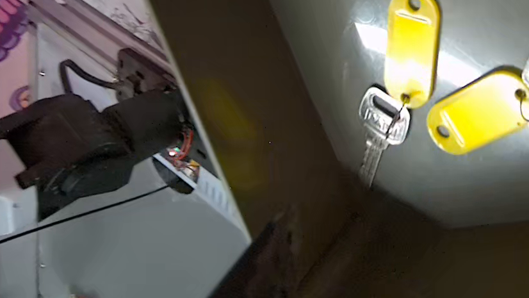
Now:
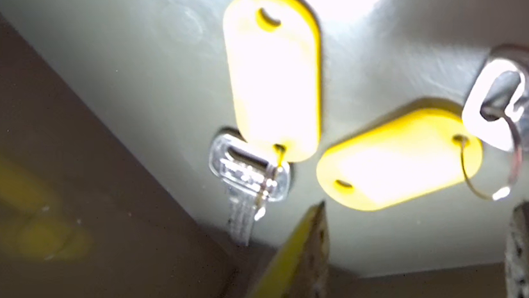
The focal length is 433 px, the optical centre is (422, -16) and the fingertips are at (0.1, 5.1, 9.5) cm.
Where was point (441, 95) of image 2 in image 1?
[510, 63]
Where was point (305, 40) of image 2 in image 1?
[431, 21]
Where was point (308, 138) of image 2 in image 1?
[424, 90]
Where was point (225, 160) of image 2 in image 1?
[370, 109]
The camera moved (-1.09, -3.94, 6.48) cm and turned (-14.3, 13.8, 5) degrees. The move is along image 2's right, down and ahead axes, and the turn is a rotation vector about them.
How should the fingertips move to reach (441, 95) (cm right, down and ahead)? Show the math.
Match in image 1: (510, 63)
Lens distortion: small
With the camera's turn undone = (510, 63) rotated by (14.3, -13.8, -5) degrees = (405, -50)
Shift in y = -50 - 95 = -145 px
Pixels from centre = -50 - (-16) = -34 px
Depth = (focal length * move down - pixels from centre * move ahead) / shift = (433 * (-3.94) - (-34) * 6.48) / (-145) = (-1706.02 - (-220.32)) / (-145) = -1485.7 / (-145) = 10.2 cm
Right of the camera = (x - centre x) * depth / focal length = (441 - 422) * 10.2 / 433 = 0.4 cm
Down from the camera = (y - centre y) * depth / focal length = (95 - (-16)) * 10.2 / 433 = 2.6 cm
Offset = (right, down, depth) - fingertips = (0.4, 2.6, 10.2) - (0.1, 5.1, 9.5) = (0.3, -2.5, 0.7) cm
Is that point where the fingertips would close? no
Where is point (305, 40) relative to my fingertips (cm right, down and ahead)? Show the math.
Match in image 1: (431, 21)
Lens distortion: small
With the camera's turn undone = (431, 21) rotated by (14.3, -13.8, -5) degrees = (323, -85)
Shift in y = -85 - 40 = -125 px
Pixels from centre = -85 - (-16) = -69 px
Depth = (focal length * move down - pixels from centre * move ahead) / shift = (433 * (-3.94) - (-69) * 6.48) / (-125) = (-1706.02 - (-447.12)) / (-125) = -1258.9 / (-125) = 10.1 cm
Right of the camera = (x - centre x) * depth / focal length = (305 - 422) * 10.1 / 433 = -2.7 cm
Down from the camera = (y - centre y) * depth / focal length = (40 - (-16)) * 10.1 / 433 = 1.3 cm
Offset = (right, down, depth) - fingertips = (-2.7, 1.3, 10.1) - (0.1, 5.1, 9.5) = (-2.8, -3.8, 0.6) cm
Is that point where the fingertips would close? no
